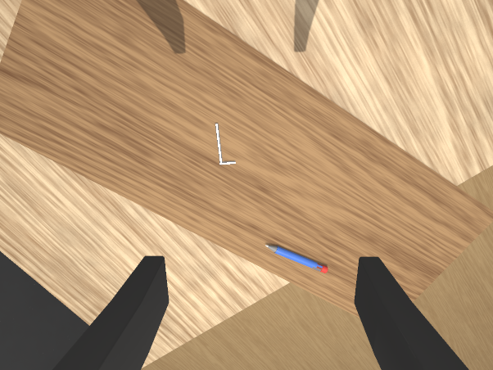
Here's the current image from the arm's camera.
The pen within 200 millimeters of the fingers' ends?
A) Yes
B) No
B
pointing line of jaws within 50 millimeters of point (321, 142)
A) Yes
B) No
B
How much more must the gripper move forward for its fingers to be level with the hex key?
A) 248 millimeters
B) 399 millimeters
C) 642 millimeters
A
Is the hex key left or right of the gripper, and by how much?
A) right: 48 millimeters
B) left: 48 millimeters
B
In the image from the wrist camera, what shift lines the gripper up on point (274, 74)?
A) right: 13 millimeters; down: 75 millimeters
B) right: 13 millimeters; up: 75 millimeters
B
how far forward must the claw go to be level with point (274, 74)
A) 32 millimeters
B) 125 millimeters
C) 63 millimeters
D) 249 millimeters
D
